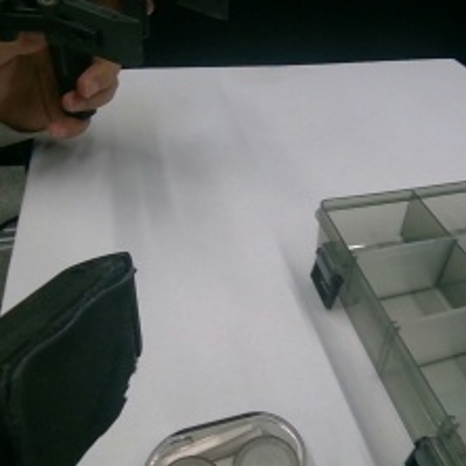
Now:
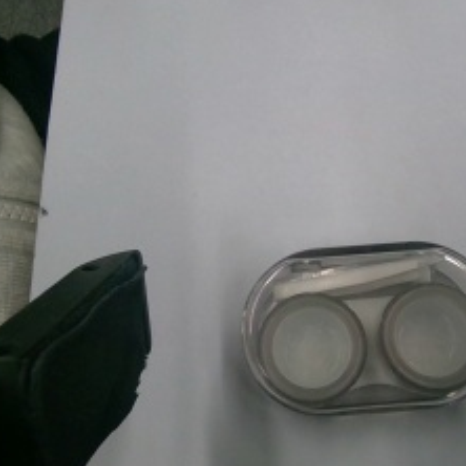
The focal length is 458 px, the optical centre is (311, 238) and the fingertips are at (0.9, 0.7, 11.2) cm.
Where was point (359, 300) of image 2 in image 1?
[220, 459]
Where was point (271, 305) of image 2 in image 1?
out of view
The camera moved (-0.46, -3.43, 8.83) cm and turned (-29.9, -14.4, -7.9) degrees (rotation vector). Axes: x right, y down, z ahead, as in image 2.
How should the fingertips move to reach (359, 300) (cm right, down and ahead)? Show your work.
Match in image 1: (220, 459)
Lens distortion: small
Without the rotation = (220, 459) rotated by (29.9, 14.4, 7.9) degrees = (331, 198)
Shift in y = 198 - 300 = -102 px
Pixels from centre = 198 - 238 = -40 px
Depth = (focal length · move down - pixels from centre · move ahead) / shift = (458 · (-3.43) - (-40) · 8.83) / (-102) = (-1570.94 - (-353.2)) / (-102) = -1217.74 / (-102) = 11.9 cm
Right of the camera = (x - centre x) · depth / focal length = (359 - 311) · 11.9 / 458 = 1.2 cm
Down from the camera = (y - centre y) · depth / focal length = (300 - 238) · 11.9 / 458 = 1.6 cm
From the fingertips = (right, down, depth) - fingertips = (1.2, 1.6, 11.9) - (0.9, 0.7, 11.2) = (0.3, 0.9, 0.7) cm
If I closed now, would that point be between the fingertips? maybe
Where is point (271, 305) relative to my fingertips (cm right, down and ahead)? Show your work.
Match in image 1: out of view, so can't triangulate
Estimated depth ≈ 11.8 cm
Right of the camera = (x - centre x) · depth / focal length = (271 - 311) · 11.8 / 458 = -1.0 cm
Down from the camera = (y - centre y) · depth / focal length = (305 - 238) · 11.8 / 458 = 1.7 cm
From the fingertips = (right, down, depth) - fingertips = (-1.0, 1.7, 11.8) - (0.9, 0.7, 11.2) = (-1.9, 1.0, 0.6) cm
If I closed now, would that point be between the fingertips? maybe
